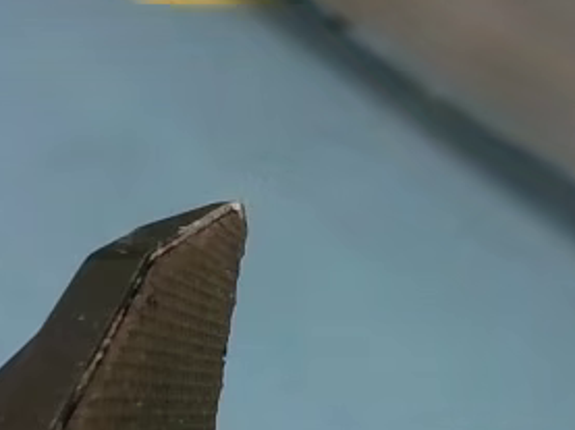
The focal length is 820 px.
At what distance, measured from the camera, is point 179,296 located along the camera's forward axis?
0.293 ft

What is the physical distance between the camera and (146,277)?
0.272ft

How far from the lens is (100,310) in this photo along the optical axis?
7.9cm

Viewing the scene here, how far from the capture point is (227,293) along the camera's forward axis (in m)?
0.10
